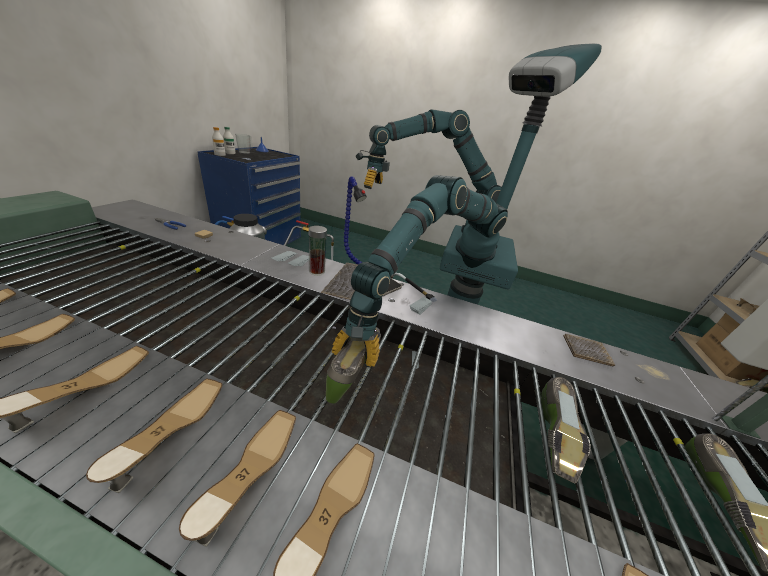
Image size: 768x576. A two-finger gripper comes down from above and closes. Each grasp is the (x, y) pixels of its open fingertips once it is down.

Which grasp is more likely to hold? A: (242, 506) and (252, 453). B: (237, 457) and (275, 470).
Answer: B

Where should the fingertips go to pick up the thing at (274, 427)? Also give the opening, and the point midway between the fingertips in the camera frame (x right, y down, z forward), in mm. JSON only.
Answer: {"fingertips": [[226, 469], [269, 486]], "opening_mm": 87, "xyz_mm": [-246, 343, 508]}

